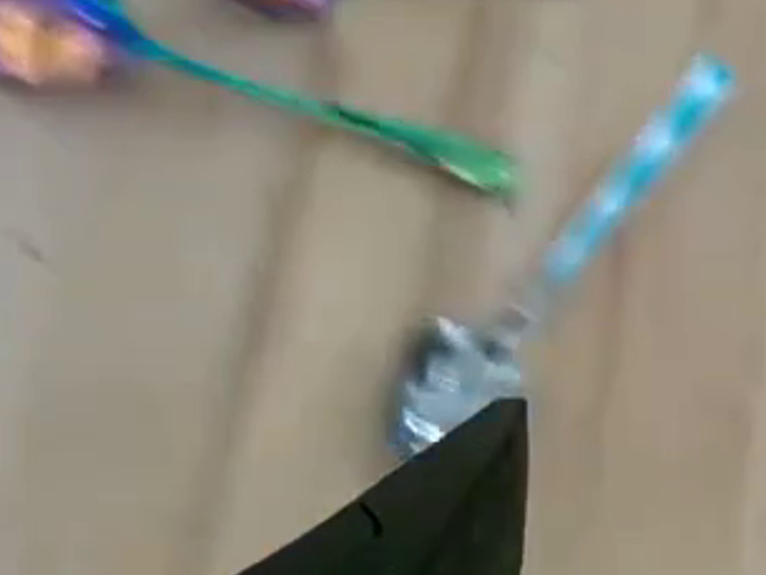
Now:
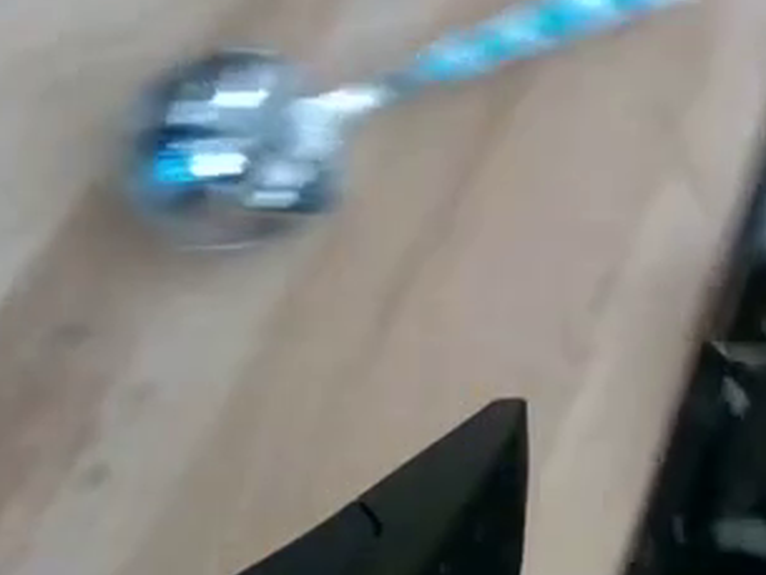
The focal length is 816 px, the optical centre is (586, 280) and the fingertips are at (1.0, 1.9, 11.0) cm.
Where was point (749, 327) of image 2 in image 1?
out of view
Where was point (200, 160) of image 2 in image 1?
[429, 421]
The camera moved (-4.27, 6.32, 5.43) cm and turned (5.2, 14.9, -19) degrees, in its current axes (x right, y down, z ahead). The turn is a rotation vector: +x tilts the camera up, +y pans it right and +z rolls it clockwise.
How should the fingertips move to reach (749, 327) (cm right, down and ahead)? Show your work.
In image 1: out of view, so can't triangulate
Estimated depth ≈ 27.5 cm
Right of the camera = (x − centre x) × depth / focal length = (749 − 586) × 27.5 / 816 = 5.5 cm
Down from the camera = (y − centre y) × depth / focal length = (327 − 280) × 27.5 / 816 = 1.6 cm
From the fingertips = (right, down, depth) − fingertips = (5.5, 1.6, 27.5) − (1.0, 1.9, 11.0) = (4.5, -0.3, 16.5) cm
Between the fingers? no
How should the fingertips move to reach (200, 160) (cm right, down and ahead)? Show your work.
In image 1: (429, 421)
Lens distortion: small
Corrected for the turn = (429, 421) rotated by (-5.2, -14.9, 19) degrees = (134, 412)
Parallax in y = 412 − 160 = 252 px
Pixels from centre = 412 − 280 = 132 px
Depth = (focal length × move down − pixels from centre × move ahead) / parallax = (816 × 6.32 − 132 × 5.43) / 252 = (5157.12 − 716.76) / 252 = 4440.36 / 252 = 17.6 cm
Right of the camera = (x − centre x) × depth / focal length = (200 − 586) × 17.6 / 816 = -8.3 cm
Down from the camera = (y − centre y) × depth / focal length = (160 − 280) × 17.6 / 816 = -2.6 cm
From the fingertips = (right, down, depth) − fingertips = (-8.3, -2.6, 17.6) − (1.0, 1.9, 11.0) = (-9.3, -4.5, 6.6) cm
Between the fingers? no
